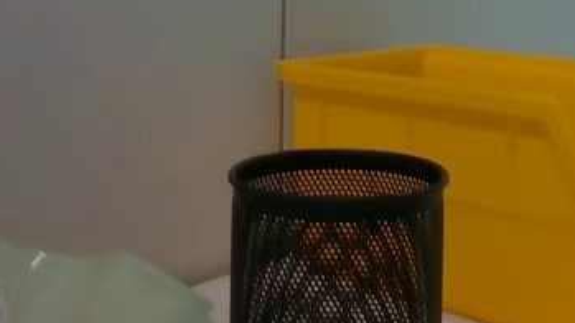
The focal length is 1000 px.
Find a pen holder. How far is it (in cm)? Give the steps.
Position in the image: (336, 276)
Edges: (231, 277), (442, 277)
Span in pixels = 442 - 231 = 211 px
True span ≈ 7.5 cm
Distance = focal length · true span / span in pixels = 1000 · 7.5 / 211 = 35.5 cm
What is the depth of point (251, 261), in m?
0.349
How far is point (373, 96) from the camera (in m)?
0.528
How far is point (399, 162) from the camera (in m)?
0.406
